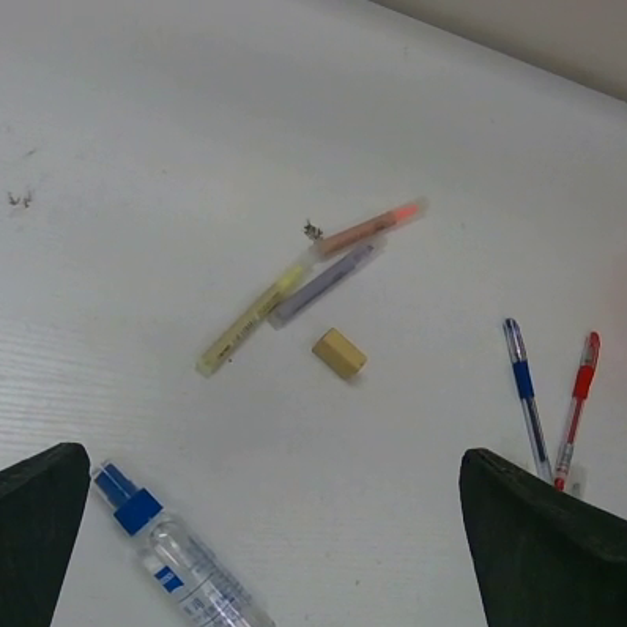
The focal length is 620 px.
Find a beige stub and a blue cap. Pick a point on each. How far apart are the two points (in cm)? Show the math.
Beige stub: pixel (336, 350), depth: about 40.5 cm
Blue cap: pixel (136, 504), depth: about 32.7 cm
Difference in the image plane: about 14.1 cm
Depth difference = 40.5 - 32.7 = 7.8 cm
Total distance = sqrt(difference in the image plane^2 + depth difference^2) = sqrt(14.1^2 + 7.8^2) = 16.1 cm
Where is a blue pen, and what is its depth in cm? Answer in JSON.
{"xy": [517, 355], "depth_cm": 48.1}
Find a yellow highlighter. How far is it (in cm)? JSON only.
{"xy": [290, 279], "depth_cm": 42.9}
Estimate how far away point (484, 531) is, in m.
0.13
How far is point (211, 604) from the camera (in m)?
0.32
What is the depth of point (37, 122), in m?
0.40
